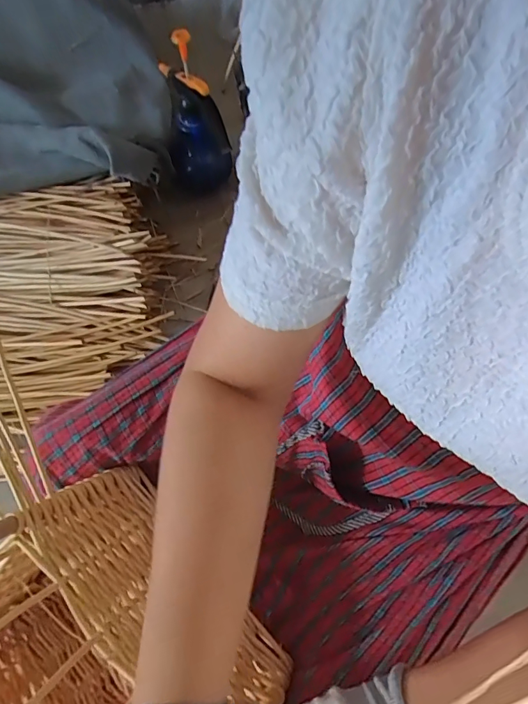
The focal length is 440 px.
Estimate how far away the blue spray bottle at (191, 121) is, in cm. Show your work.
Opposite edges: (171, 33), (216, 189)
Physical span ≈ 33.1 cm
Span in the image = √((216 - 171)² + (189 - 33)²) = 162 px
Distance from the camera = focal length · physical span / span in the image = 440 · 33.1 / 162 = 89.9 cm
